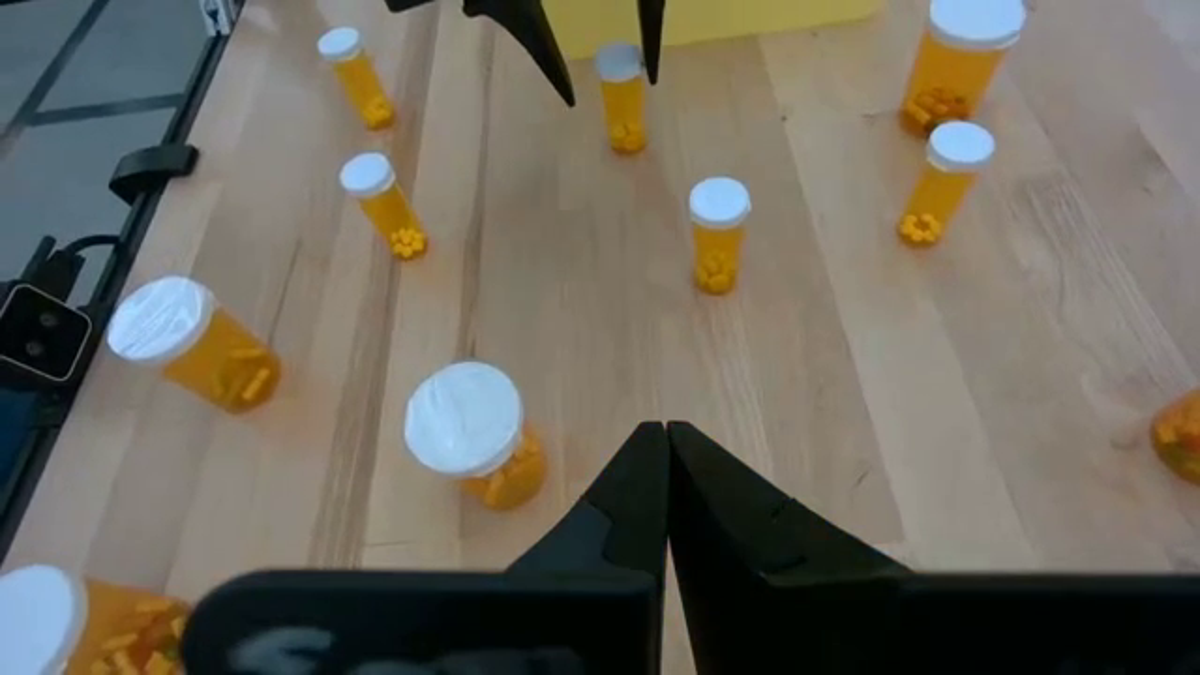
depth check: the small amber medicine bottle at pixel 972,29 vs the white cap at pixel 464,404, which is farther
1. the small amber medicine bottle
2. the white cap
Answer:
1.
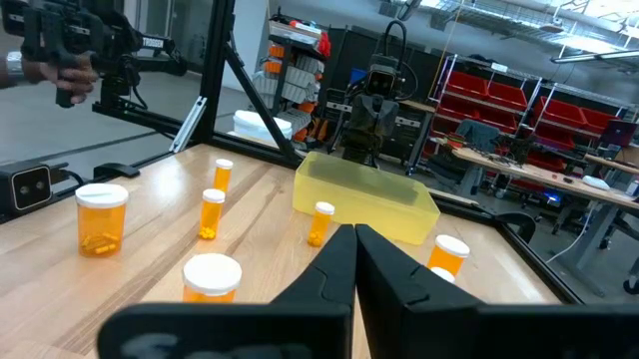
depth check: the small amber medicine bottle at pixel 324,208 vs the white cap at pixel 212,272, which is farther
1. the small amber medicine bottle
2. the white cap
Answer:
1.
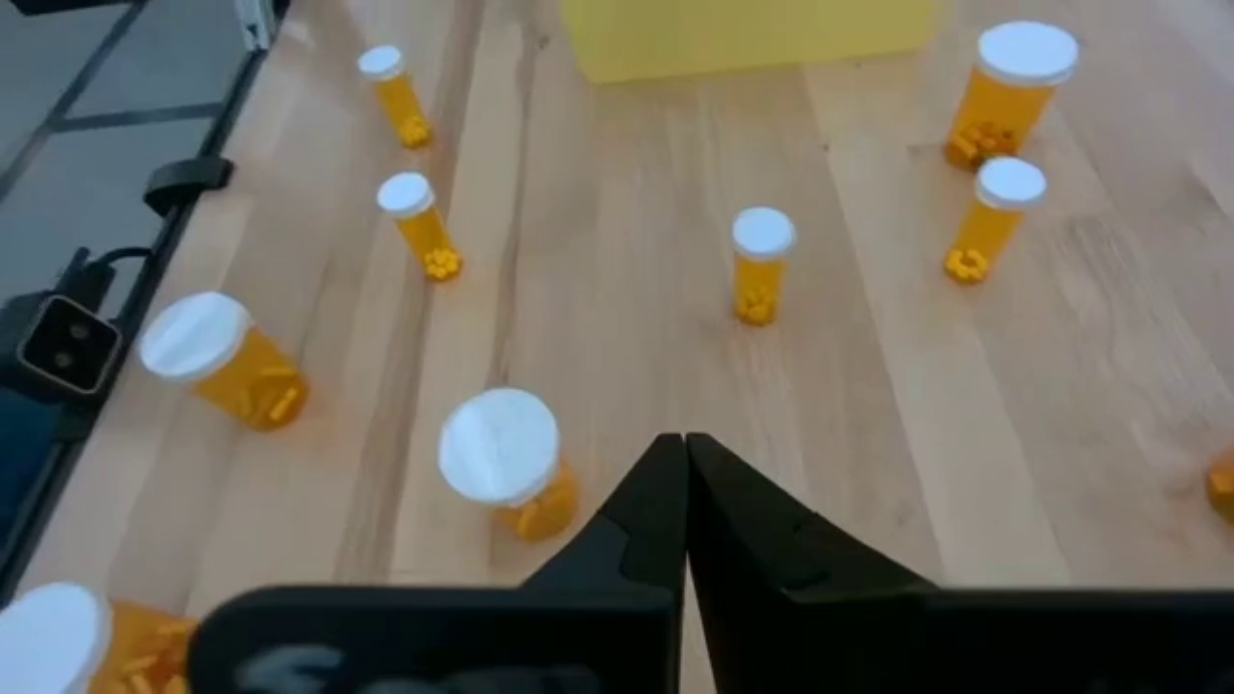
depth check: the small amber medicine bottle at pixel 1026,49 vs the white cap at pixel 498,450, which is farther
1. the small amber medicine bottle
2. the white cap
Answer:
1.
